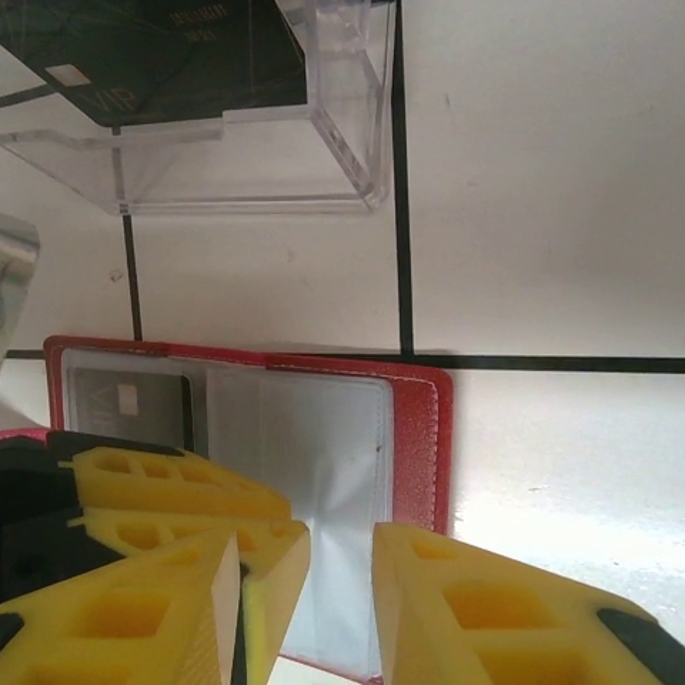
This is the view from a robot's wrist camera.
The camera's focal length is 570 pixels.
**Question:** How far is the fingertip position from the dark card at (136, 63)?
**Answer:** 5.3 inches

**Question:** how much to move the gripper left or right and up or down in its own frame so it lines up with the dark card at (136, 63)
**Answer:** left by 1.8 inches, up by 2.9 inches

